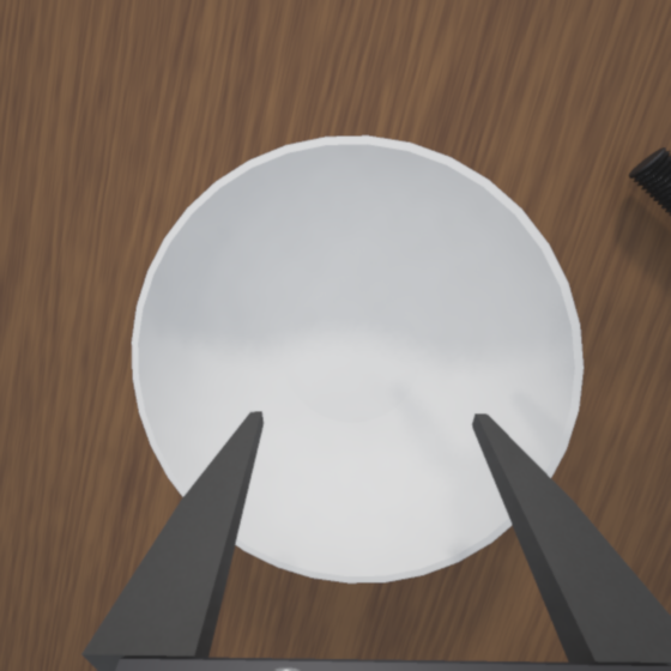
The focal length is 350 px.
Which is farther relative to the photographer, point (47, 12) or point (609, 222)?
point (47, 12)

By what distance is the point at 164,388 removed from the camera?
176 millimetres

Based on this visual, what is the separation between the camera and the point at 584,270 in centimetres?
18.3

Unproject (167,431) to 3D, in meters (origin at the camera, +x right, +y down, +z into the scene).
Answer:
(-0.082, 0.047, 0.173)

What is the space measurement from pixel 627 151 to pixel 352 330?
0.163 metres

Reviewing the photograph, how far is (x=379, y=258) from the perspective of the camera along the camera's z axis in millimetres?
189

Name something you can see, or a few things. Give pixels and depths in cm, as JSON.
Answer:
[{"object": "bowl", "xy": [357, 352], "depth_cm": 19.9}]

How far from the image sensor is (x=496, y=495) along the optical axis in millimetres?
158

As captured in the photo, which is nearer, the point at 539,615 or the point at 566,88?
the point at 566,88

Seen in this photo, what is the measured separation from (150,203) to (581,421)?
275mm

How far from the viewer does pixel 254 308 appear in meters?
0.199

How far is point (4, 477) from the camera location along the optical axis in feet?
0.805

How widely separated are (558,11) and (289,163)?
15.7 centimetres

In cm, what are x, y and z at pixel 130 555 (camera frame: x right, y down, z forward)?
(-13.9, 14.8, 23.8)

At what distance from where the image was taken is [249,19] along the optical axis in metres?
0.193

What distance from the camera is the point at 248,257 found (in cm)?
18.5

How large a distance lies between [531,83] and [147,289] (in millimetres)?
213
